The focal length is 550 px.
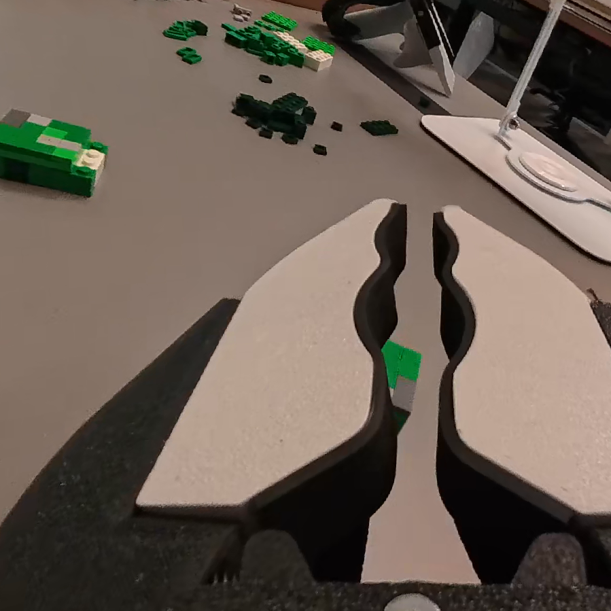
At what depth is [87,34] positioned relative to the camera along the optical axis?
39.9cm

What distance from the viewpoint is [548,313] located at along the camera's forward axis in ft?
0.282

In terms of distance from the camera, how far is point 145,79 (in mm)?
375

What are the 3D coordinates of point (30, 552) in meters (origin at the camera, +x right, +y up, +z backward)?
(-0.027, -0.025, -0.069)

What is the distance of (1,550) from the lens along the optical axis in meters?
0.070

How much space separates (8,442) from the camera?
0.575ft

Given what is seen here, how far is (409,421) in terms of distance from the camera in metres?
0.215

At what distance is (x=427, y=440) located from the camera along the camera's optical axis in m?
0.210

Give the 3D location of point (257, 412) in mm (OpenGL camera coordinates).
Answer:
(-5, -14, -79)

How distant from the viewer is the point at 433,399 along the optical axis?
0.226 metres

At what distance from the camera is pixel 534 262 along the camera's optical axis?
97mm
